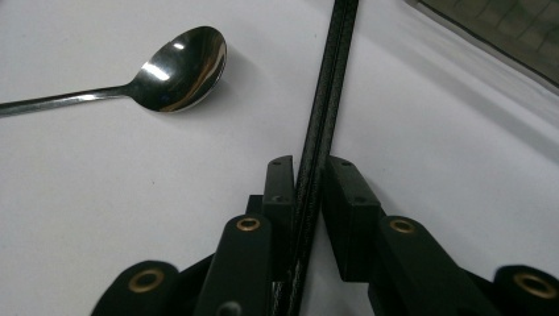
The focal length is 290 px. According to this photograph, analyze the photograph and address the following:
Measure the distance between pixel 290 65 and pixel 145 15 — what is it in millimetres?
81

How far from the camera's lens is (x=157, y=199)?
111mm

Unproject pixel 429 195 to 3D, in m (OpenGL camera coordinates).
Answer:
(0.056, -0.014, -0.107)

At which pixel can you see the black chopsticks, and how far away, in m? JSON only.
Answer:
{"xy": [323, 99], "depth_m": 0.123}

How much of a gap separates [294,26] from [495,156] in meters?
0.10

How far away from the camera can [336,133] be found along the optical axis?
118mm

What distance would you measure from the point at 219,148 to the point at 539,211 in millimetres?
122

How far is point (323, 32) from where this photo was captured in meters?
0.14

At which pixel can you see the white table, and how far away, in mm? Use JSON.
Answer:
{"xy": [99, 198], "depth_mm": 112}

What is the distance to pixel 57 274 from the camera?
0.335 feet

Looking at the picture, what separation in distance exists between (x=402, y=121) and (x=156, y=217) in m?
0.10

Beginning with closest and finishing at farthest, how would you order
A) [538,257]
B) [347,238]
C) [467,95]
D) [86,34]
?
[347,238]
[538,257]
[467,95]
[86,34]

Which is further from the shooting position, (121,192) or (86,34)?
(86,34)

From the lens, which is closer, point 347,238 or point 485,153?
point 347,238

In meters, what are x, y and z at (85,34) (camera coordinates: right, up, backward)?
(-0.097, 0.062, -0.142)

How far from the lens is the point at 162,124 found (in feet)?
0.40

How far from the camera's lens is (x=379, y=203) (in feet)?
0.22

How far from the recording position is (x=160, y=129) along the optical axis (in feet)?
0.40

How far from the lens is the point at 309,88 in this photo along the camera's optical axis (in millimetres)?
126
